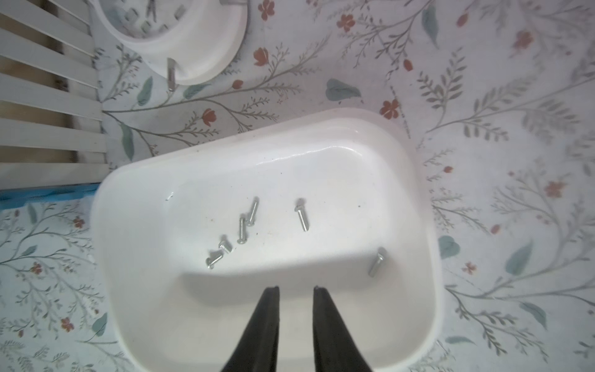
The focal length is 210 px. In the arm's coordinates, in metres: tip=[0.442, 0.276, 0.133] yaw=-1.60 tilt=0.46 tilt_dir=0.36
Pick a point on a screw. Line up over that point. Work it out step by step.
Screw: at (298, 210)
Going straight down, the gripper lands at: (316, 234)
Error right in the image ≈ -0.018 m
Error up in the image ≈ 0.021 m
Image right, in the arm's axes = (cos(yaw), sin(yaw)) = (cos(-1.60), sin(-1.60)) = (-0.029, -1.000)
Image up, in the arm's axes = (-sin(yaw), cos(yaw)) = (1.000, -0.029)
Move = error right · image right + error up · image up = -0.018 · (-0.029, -1.000) + 0.021 · (1.000, -0.029) = (0.022, 0.017) m
Target = tip + move = (0.442, 0.276) + (0.022, 0.017) = (0.464, 0.293) m
Length of the move = √(0.022² + 0.017²) = 0.028 m
Lined up to begin with (within 0.02 m)? 0.028 ≥ 0.02, so no
